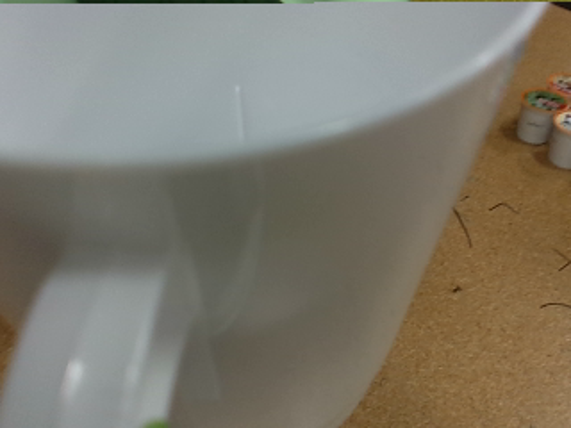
Compute the depth of point (x=552, y=97) in camera coordinates. Measure in cm. Roughly is fine. Answer in a sentence. Answer: From where the picture was taken, point (x=552, y=97) is about 58 centimeters away.
distance from camera to point (x=507, y=222) in cm? Roughly is fine. Answer in a sentence. Answer: Point (x=507, y=222) is at a depth of 50 centimeters.
Compare the depth of point (x=550, y=298) and point (x=518, y=202). Which is farther? Answer in a sentence. Answer: Comparing point (x=550, y=298) with point (x=518, y=202), the object at greater depth is point (x=518, y=202).
Is the camera closer to point (x=429, y=370) than to point (x=509, y=239)? (yes/no) Answer: Yes
How far back from the lens is point (x=509, y=311) in cm? Roughly is fine. Answer in a sentence. Answer: The depth of point (x=509, y=311) is 42 centimeters.
What's the 3D distance point (x=550, y=298) to point (x=509, y=311) in cm? Roughly is fine. Answer in a sentence. Answer: In the real scene, point (x=550, y=298) and point (x=509, y=311) are separated by 4 centimeters, point to point.
